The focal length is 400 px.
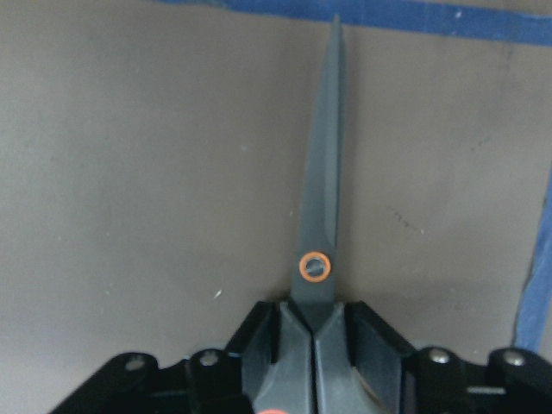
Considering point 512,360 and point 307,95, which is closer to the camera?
point 512,360

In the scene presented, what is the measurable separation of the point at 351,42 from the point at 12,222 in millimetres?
140

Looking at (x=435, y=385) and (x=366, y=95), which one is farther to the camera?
(x=366, y=95)

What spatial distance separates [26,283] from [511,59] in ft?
0.64

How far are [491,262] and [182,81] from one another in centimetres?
13.0

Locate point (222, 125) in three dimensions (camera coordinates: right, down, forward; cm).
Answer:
(-2.1, -2.9, 14.2)

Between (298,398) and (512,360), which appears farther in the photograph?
(298,398)

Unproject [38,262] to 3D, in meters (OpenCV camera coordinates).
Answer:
(-0.091, 0.021, 0.150)

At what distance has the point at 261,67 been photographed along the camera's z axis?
14.0cm

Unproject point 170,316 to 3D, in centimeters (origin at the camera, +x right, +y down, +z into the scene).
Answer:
(-4.2, 4.2, 15.2)

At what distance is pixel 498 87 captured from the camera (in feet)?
0.46

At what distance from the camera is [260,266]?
0.15 m

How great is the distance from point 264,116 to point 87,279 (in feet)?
0.30

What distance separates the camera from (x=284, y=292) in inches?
5.91

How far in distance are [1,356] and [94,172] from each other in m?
0.08

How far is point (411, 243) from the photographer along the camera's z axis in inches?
5.77

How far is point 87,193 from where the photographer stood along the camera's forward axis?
0.15 meters

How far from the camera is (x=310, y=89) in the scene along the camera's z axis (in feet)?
0.46

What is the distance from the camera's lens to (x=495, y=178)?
14.3cm

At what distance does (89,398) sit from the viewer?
0.297ft

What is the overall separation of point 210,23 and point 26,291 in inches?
4.78
